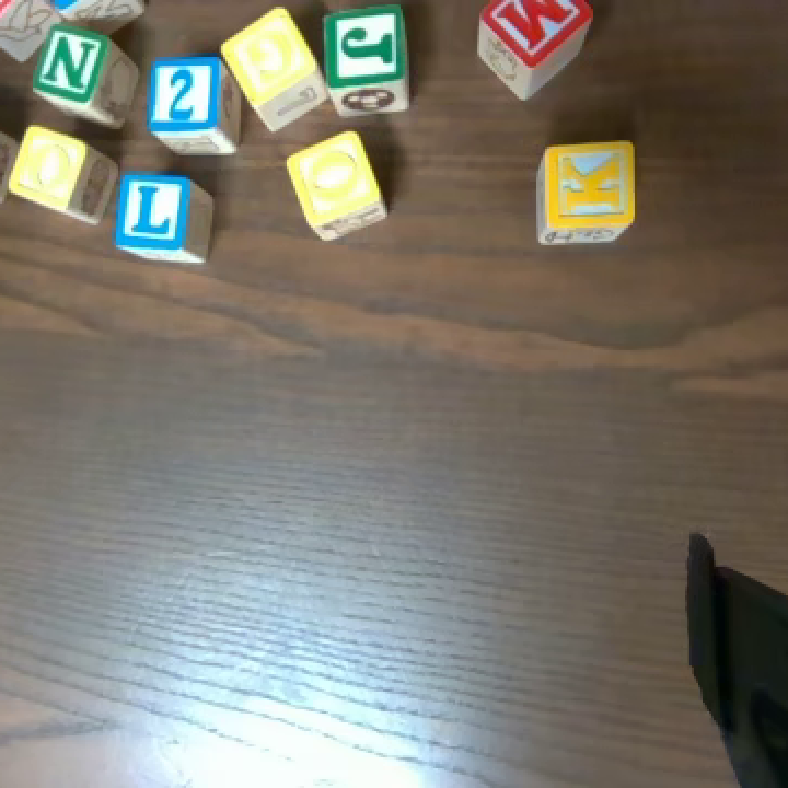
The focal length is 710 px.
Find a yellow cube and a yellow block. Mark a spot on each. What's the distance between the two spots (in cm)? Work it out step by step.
Yellow cube: at (587, 171), depth ≈ 25.2 cm
Yellow block: at (47, 167), depth ≈ 29.7 cm
Difference in the image plane ≈ 20.9 cm
Depth difference = 29.7 - 25.2 = 4.5 cm
Total distance = sqrt(difference in the image plane^2 + depth difference^2) = sqrt(20.9^2 + 4.5^2) = 21.4 cm
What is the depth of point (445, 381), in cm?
29.3
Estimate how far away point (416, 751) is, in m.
0.295
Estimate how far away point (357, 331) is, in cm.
30.0
